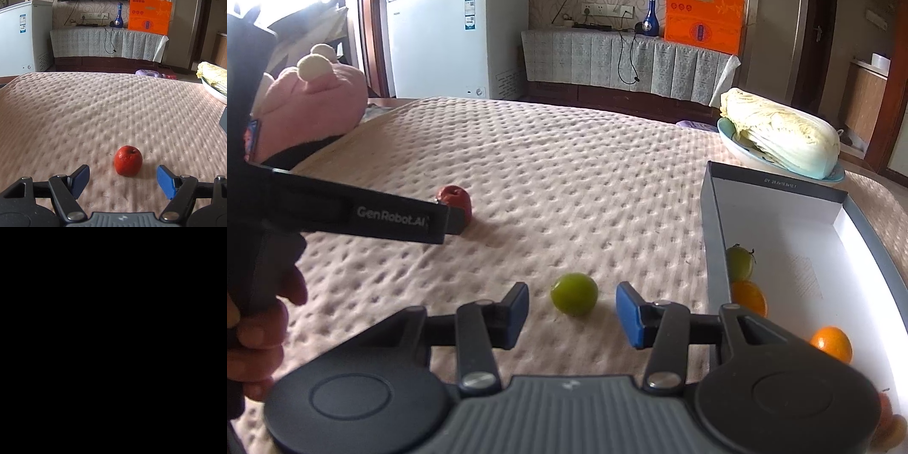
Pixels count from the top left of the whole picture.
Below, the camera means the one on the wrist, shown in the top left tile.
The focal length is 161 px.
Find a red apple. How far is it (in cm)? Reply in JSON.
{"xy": [128, 161], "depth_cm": 17.4}
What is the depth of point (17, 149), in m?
0.196
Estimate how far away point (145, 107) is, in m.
0.313
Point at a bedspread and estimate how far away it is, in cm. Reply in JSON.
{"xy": [102, 116], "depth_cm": 27.8}
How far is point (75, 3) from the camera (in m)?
1.450
